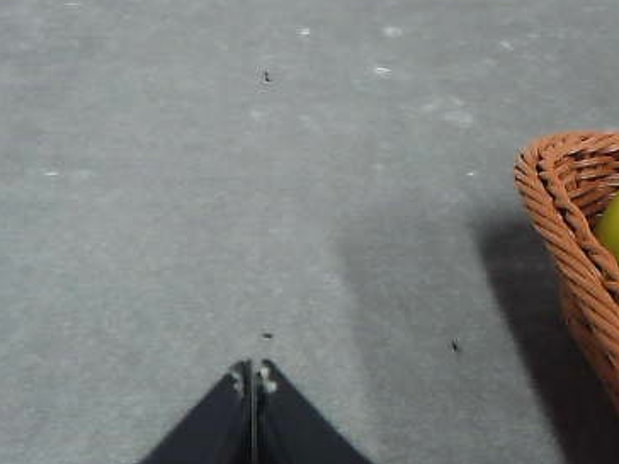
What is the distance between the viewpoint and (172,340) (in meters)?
0.301

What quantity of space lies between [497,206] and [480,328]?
94 millimetres

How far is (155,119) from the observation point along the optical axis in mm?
452

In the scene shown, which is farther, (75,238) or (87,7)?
(87,7)

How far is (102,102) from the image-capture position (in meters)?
0.466

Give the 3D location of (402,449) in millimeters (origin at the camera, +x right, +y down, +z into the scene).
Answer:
(31, 74, 265)

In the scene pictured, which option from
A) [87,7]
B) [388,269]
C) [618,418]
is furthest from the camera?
[87,7]

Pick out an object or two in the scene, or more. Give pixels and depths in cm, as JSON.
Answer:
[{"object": "basket", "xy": [597, 315], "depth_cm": 23.5}]

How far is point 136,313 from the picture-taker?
31.2cm

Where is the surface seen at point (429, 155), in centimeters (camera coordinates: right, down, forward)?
(6.5, -4.2, 42.9)

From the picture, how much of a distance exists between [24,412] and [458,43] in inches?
16.17

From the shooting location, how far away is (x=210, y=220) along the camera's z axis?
370 millimetres

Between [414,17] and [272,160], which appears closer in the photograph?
[272,160]

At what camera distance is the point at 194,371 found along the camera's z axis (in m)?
0.288

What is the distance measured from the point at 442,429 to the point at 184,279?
0.413 ft

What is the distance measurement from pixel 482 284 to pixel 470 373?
0.180 ft

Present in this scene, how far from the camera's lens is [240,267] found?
341 mm

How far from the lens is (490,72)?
1.713ft
